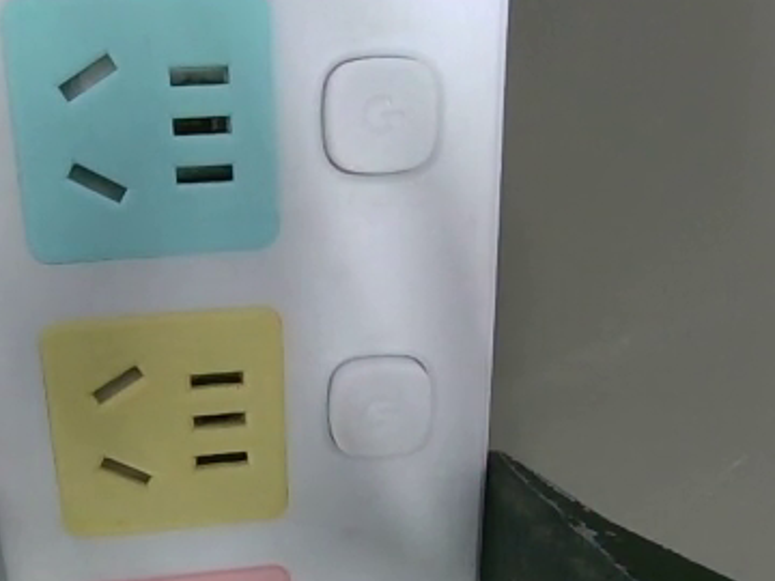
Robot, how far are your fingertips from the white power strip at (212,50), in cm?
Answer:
7.3
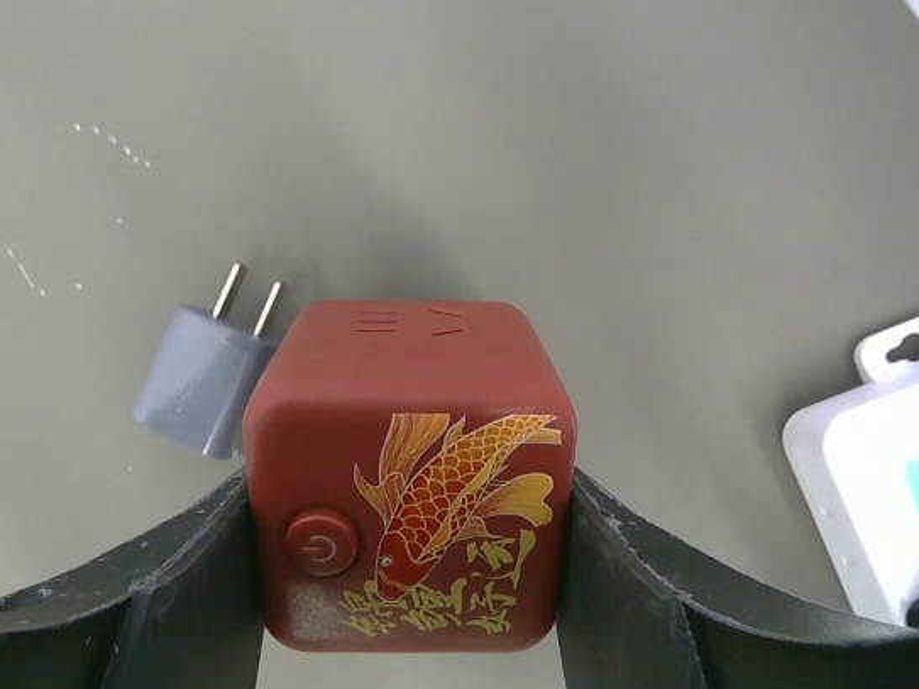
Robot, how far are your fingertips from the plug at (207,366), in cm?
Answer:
6.1
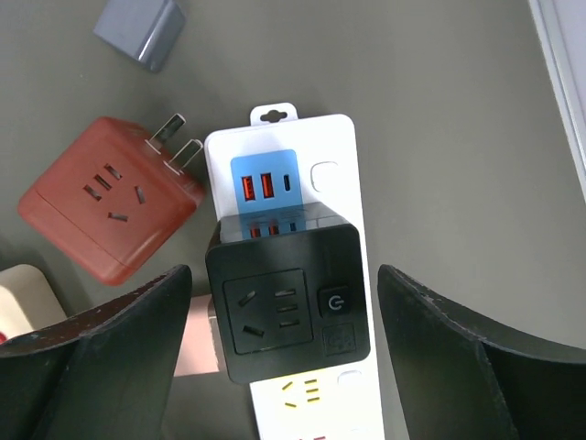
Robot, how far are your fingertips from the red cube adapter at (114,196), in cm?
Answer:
7.9
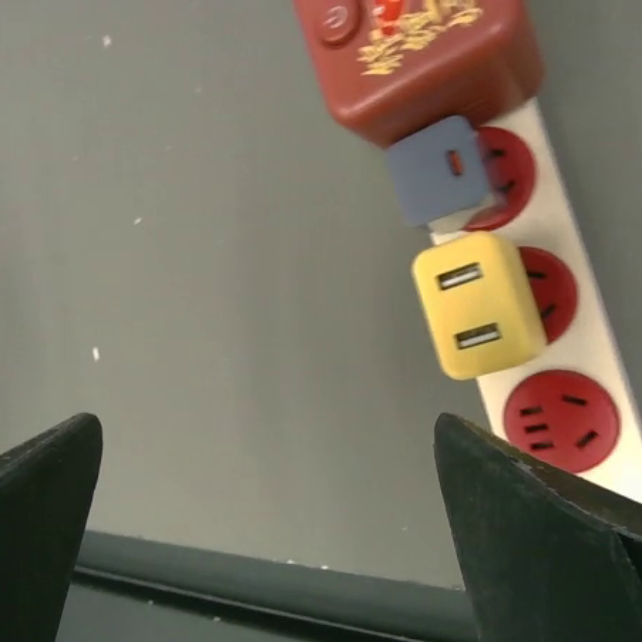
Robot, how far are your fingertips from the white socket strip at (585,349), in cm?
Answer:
11.5
